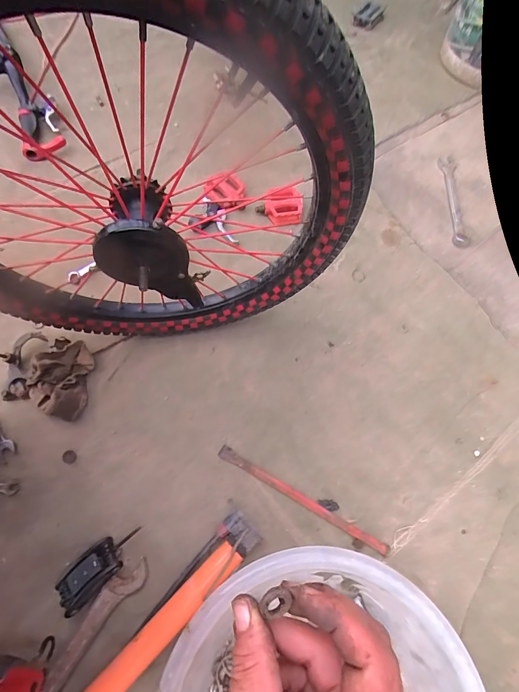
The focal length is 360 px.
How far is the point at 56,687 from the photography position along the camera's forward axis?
43.3 centimetres

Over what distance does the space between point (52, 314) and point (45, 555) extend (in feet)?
1.098

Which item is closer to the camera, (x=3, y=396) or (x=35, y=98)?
(x=3, y=396)

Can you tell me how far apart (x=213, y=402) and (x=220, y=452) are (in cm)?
7.9

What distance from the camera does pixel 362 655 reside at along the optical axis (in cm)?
15.7

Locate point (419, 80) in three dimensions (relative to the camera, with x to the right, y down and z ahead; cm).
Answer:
(37.5, -62.4, 84.2)

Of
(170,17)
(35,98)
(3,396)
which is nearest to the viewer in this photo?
(170,17)

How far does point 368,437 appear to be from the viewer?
56.8 centimetres

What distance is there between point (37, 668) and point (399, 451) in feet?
1.764

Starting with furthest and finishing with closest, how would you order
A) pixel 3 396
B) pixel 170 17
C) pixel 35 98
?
1. pixel 35 98
2. pixel 3 396
3. pixel 170 17

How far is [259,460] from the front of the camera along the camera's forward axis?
1.809 feet

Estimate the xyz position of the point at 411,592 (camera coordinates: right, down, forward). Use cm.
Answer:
(16.9, 27.4, 39.8)

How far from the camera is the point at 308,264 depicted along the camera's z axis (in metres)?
0.478

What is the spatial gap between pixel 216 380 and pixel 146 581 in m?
0.295

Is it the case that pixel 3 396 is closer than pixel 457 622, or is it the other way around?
pixel 457 622

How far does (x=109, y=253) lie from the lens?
37.7cm

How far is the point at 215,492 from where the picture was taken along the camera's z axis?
1.751 feet

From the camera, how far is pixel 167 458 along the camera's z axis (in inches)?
21.43

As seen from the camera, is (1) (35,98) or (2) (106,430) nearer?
(2) (106,430)

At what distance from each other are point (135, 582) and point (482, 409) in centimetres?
58.9

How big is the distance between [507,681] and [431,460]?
0.276 m

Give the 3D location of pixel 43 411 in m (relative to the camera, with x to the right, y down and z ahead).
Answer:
(-0.332, 0.101, 0.548)

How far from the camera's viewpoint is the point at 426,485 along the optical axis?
0.552 meters
